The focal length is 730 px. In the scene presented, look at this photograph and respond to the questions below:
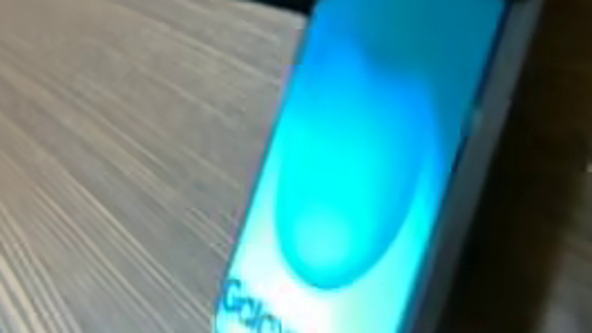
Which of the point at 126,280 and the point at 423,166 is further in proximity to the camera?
the point at 126,280

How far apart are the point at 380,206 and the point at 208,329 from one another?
0.281ft

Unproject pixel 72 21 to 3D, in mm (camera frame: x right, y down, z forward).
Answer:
(-91, -59, 296)

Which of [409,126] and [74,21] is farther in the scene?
[74,21]

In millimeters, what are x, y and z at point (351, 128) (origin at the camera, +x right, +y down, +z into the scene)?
(11, -7, 138)

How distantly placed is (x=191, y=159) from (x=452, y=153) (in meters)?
0.112

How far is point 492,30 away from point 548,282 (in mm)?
46

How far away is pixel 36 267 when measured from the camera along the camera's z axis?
27.4cm

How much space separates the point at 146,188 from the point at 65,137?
0.066 meters

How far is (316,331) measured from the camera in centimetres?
13.3

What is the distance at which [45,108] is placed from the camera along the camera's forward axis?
29.8 cm

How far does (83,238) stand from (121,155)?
0.033 metres

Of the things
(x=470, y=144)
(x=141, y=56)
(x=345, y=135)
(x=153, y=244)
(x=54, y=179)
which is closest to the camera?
(x=470, y=144)

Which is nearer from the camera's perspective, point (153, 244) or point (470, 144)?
point (470, 144)

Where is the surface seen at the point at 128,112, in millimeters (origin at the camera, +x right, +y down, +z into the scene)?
(-57, -18, 249)

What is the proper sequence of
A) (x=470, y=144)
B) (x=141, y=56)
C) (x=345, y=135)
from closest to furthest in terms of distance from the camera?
(x=470, y=144)
(x=345, y=135)
(x=141, y=56)

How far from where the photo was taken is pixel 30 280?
276 mm

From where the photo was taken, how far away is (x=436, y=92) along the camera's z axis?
124mm

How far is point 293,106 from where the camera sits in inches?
6.10

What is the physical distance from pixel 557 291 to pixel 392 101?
4.5 centimetres

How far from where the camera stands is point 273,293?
144mm

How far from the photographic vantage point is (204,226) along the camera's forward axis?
205mm

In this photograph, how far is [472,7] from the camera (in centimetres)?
12.3
